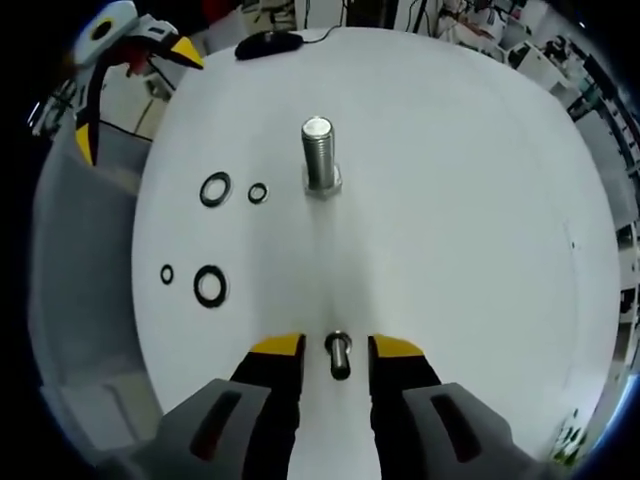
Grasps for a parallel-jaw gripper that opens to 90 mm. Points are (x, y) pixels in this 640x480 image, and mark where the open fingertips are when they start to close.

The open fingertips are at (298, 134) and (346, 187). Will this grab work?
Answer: Yes

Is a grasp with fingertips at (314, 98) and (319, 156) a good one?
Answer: No

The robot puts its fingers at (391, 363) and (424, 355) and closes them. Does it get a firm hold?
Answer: No

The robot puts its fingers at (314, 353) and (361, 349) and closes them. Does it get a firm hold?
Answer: Yes

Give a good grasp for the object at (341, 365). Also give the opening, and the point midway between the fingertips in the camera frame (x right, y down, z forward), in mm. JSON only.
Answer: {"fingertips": [[313, 354], [363, 348]], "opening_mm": 34, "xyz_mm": [7, 71, 129]}

